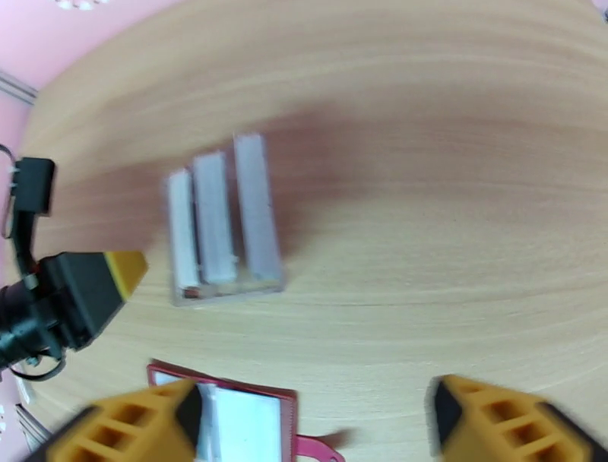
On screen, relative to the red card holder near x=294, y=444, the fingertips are higher.
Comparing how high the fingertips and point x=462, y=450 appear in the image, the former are higher.
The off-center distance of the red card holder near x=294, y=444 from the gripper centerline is 2.0cm left.
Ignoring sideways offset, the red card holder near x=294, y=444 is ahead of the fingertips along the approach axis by 6.7cm.
